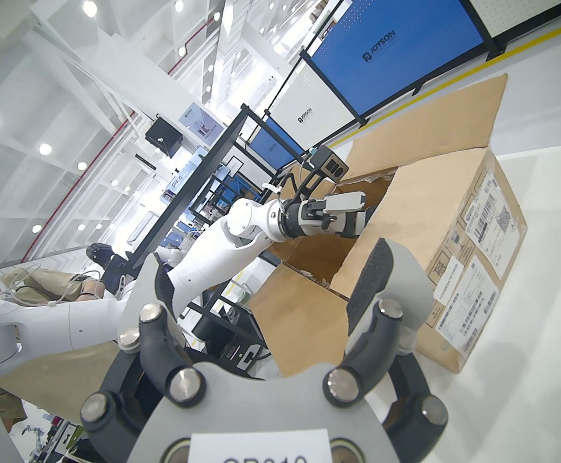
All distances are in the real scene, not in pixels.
- d(point <482, 149>, point <220, 253>): 43.7 centimetres.
- 3D dist point <420, 65> to point <385, 258>: 267.9 centimetres.
- point <488, 190> distance from lens: 23.6 centimetres.
- d(point <460, 81>, point <488, 190>): 216.3 centimetres.
- point <411, 402> range from camera: 6.5 centimetres.
- distance camera to point <482, 149>: 22.8 centimetres.
